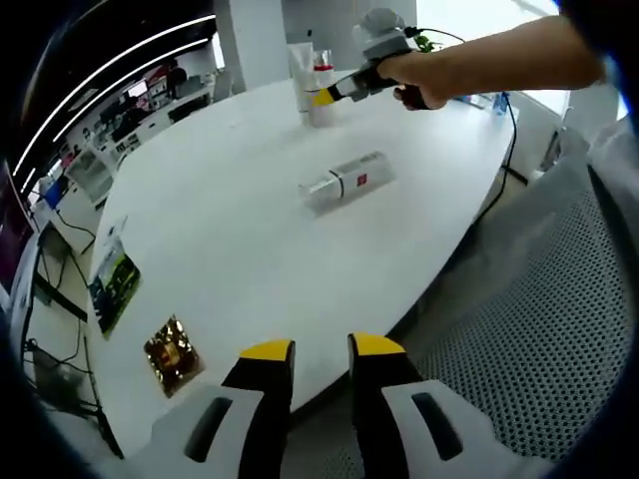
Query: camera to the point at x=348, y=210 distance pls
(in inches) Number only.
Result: 9.1
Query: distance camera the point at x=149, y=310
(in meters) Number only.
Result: 0.165
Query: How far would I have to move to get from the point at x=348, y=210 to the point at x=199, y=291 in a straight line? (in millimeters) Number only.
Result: 181
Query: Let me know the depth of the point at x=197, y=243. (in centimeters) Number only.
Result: 21.9
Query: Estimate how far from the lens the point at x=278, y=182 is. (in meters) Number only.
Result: 0.277
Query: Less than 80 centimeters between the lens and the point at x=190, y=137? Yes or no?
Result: yes
